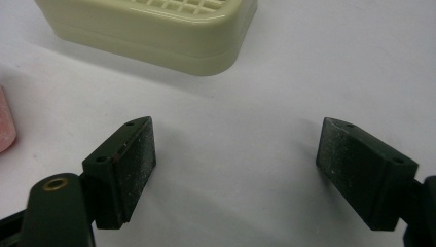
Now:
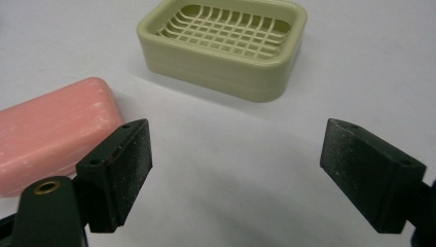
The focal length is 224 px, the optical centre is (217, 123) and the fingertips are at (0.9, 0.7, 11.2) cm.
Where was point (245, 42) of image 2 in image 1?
out of view
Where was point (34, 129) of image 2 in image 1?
out of view
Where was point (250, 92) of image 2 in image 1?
[190, 62]
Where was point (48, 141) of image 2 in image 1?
out of view
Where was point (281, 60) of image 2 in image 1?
[226, 13]
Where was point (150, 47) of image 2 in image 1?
[55, 5]
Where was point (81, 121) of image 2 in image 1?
out of view
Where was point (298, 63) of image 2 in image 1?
[254, 23]
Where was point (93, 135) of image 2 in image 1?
out of view
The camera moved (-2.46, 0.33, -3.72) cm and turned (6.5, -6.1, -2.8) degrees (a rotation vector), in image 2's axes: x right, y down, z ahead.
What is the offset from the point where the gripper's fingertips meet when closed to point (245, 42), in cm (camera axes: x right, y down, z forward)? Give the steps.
Match in image 1: out of view, so can't triangulate
Depth ≈ 18.0 cm
Right of the camera = (x − centre x) × depth / focal length = (245 − 217) × 18.0 / 224 = 2.2 cm
Down from the camera = (y − centre y) × depth / focal length = (42 − 123) × 18.0 / 224 = -6.5 cm
From the fingertips = (right, down, depth) − fingertips = (2.2, -6.5, 18.0) − (0.9, 0.7, 11.2) = (1.3, -7.2, 6.8) cm
Between the fingers? no
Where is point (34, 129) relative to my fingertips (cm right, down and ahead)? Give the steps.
Match in image 1: out of view, so can't triangulate
Depth ≈ 12.8 cm
Right of the camera = (x − centre x) × depth / focal length = (34 − 217) × 12.8 / 224 = -10.5 cm
Down from the camera = (y − centre y) × depth / focal length = (129 − 123) × 12.8 / 224 = 0.3 cm
From the fingertips = (right, down, depth) − fingertips = (-10.5, 0.3, 12.8) − (0.9, 0.7, 11.2) = (-11.4, -0.4, 1.6) cm
Between the fingers? no
